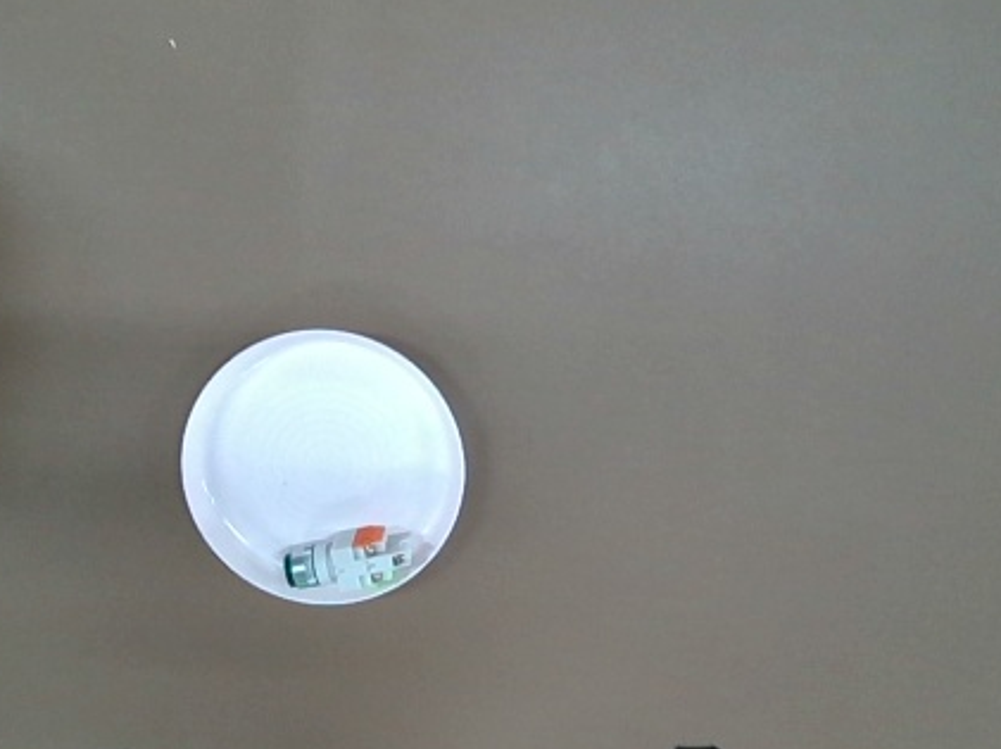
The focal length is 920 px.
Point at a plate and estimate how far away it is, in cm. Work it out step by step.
Position in the image: (319, 438)
Edges: (181, 467), (464, 467)
Span in the image = 464 - 181 = 283 px
Actual span ≈ 18.4 cm
Distance = focal length × actual span / span in the image = 920 × 18.4 / 283 = 59.8 cm
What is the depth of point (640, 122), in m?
0.564
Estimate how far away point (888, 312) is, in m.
0.585
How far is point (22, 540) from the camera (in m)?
0.631
